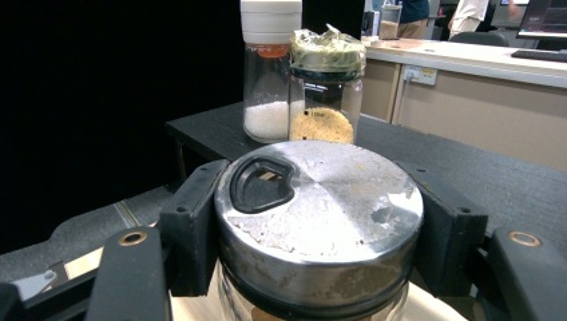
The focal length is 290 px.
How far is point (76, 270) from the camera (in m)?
0.433
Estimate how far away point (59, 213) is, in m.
1.187
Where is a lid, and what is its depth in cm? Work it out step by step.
Position in the image: (320, 205)
Opposite edges: (221, 229), (417, 229)
Span in pixels = 417 - 221 = 196 px
True span ~ 4.8 cm
Distance = focal length * true span / span in pixels = 290 * 4.8 / 196 = 7.1 cm
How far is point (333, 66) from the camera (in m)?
0.200
